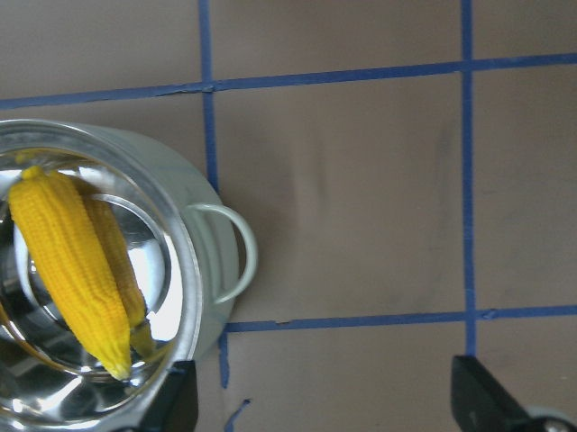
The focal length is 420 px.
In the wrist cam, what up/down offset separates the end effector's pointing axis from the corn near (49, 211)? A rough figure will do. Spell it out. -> up by forty-five millimetres
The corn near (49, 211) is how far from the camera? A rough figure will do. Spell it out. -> three hundred twenty millimetres
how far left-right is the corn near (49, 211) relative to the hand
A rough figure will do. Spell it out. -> left by one hundred ninety-eight millimetres
